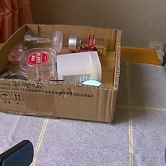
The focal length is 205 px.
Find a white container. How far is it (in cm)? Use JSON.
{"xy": [78, 68], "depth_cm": 37.4}
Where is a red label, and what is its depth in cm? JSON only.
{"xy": [37, 61], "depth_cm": 38.5}
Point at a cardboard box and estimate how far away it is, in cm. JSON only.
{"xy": [52, 97], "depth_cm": 32.0}
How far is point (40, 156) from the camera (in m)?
0.296
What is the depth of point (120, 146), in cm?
32.2
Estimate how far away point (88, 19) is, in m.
1.020
